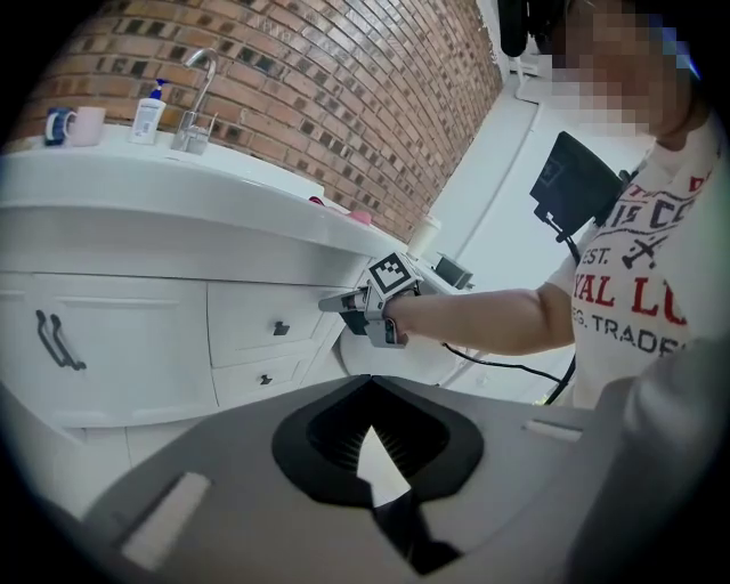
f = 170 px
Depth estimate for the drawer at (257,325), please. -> 31.2cm
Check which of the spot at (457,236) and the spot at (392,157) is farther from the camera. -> the spot at (457,236)
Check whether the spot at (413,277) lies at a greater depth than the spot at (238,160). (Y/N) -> N
